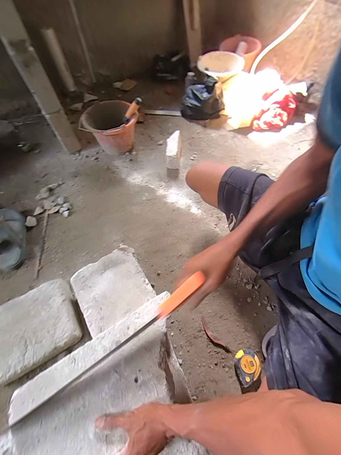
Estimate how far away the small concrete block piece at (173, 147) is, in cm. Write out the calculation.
Edges: (175, 130), (173, 169)
Physical span ~ 18.5 cm
Span in the image = sqrt((175 - 173)**2 + (169 - 130)**2) = 39 px
Focal length ~ 190 px
Distance = focal length * physical span / span in the image = 190 * 18.5 / 39 = 90.1 cm
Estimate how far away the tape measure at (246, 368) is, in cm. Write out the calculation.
Edges: (245, 349), (251, 391)
Physical span ~ 11.6 cm
Span in the image = sqrt((251 - 245)**2 + (391 - 349)**2) = 42 px
Distance = focal length * physical span / span in the image = 190 * 11.6 / 42 = 52.5 cm
